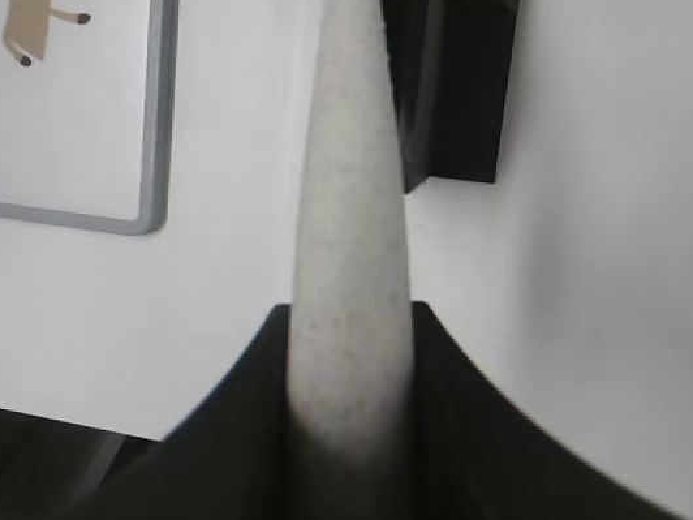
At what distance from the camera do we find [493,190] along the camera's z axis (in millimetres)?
300

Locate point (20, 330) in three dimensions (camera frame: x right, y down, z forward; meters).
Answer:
(-0.180, 0.038, 0.363)

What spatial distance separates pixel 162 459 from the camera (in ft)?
0.245

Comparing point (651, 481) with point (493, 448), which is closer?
point (493, 448)

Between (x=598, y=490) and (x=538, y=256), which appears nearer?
(x=598, y=490)

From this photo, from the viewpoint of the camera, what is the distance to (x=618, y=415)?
31.2 cm

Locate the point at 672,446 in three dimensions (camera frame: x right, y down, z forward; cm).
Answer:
(15.6, 8.8, 31.0)

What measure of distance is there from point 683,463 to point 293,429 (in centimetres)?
28.5

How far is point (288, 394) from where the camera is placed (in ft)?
0.313

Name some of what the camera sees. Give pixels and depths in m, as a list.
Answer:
- speckled knife handle (349,220): 0.100 m

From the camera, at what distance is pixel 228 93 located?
0.313m

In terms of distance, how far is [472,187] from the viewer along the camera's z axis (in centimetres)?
30.2

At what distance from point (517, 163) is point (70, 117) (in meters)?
0.223

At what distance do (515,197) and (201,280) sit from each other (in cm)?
16.5

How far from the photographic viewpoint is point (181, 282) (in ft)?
1.112

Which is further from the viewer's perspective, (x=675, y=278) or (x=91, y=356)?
(x=91, y=356)

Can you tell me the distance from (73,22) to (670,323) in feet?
1.051

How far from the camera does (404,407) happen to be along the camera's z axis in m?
0.095
